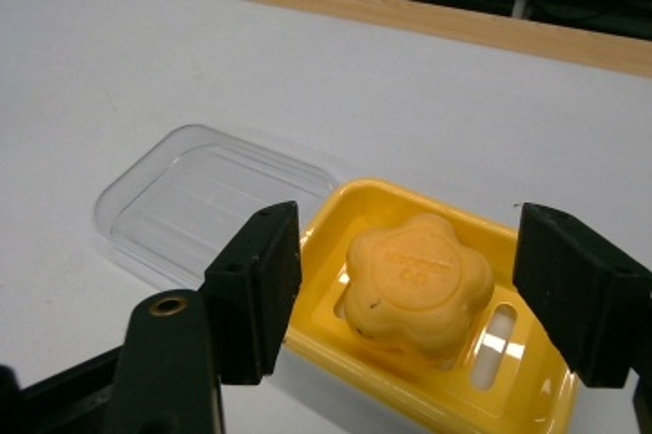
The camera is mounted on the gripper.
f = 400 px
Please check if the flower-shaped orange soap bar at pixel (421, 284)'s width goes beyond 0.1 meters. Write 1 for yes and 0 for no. 0
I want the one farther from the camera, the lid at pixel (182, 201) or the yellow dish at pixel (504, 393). the lid
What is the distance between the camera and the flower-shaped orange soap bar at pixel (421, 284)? approx. 0.156 meters
